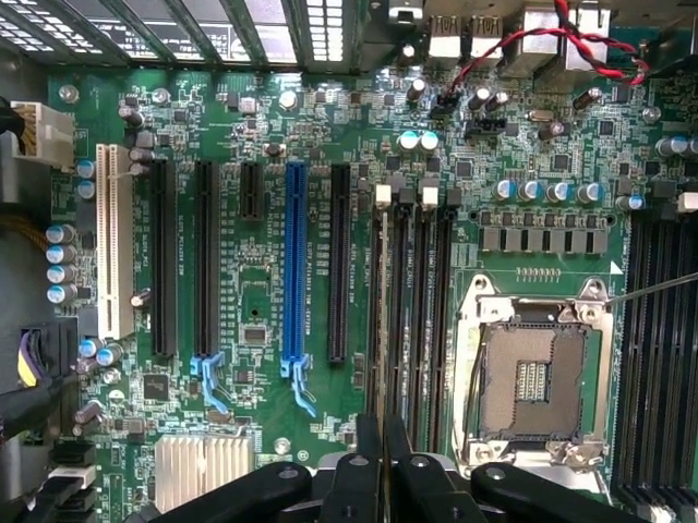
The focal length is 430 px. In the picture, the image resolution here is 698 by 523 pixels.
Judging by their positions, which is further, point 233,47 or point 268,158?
point 268,158

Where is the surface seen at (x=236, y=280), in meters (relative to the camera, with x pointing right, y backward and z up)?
(-0.053, -0.205, -0.007)

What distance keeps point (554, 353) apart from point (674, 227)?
0.272 feet

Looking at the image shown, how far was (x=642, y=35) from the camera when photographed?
188 millimetres

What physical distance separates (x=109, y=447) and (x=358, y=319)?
0.452 feet

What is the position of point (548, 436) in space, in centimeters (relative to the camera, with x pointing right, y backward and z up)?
(9.9, -21.0, -8.4)

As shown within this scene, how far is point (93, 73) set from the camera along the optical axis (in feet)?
0.644

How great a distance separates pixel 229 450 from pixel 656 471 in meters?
0.211

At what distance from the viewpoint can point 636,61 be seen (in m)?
0.189

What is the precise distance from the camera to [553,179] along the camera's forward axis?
20.4 centimetres

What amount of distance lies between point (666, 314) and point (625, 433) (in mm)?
62

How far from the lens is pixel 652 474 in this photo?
213mm

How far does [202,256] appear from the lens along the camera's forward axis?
19.9 cm

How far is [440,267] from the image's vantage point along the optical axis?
0.201m

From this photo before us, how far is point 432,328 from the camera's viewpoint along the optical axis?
20.6 cm
